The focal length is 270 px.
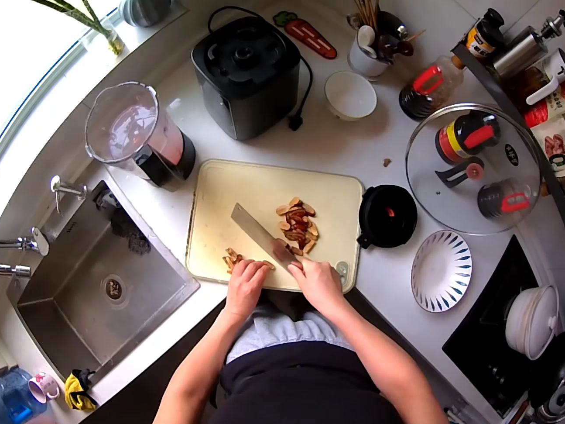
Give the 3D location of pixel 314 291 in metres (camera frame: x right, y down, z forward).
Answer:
(0.058, 0.141, 0.466)

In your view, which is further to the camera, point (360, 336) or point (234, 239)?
point (234, 239)

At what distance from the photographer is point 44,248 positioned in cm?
50.4

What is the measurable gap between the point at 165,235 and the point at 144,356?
33.6 centimetres

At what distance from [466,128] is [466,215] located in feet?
0.790

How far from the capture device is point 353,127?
2.070ft

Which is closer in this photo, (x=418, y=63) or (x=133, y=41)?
(x=133, y=41)

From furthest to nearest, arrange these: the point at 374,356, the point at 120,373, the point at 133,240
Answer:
the point at 133,240
the point at 120,373
the point at 374,356

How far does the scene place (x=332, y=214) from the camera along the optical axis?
23.64 inches

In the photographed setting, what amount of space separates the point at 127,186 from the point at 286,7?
2.323 feet

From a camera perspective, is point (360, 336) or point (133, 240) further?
point (133, 240)

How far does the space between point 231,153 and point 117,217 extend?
1.487 feet

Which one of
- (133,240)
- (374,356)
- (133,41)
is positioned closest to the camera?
(374,356)

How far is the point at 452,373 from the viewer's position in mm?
568

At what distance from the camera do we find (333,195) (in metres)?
0.607

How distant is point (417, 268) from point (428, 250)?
52 mm

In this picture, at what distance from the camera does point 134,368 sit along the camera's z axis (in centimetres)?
55.4

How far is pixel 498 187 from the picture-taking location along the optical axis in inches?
22.44

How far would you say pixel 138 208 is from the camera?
58.2cm

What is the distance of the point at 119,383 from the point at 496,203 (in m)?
1.161

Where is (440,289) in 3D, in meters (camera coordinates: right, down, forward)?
(0.408, 0.202, 0.585)

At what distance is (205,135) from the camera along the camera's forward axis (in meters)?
0.619

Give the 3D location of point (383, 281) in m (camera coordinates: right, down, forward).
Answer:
(0.251, 0.173, 0.618)
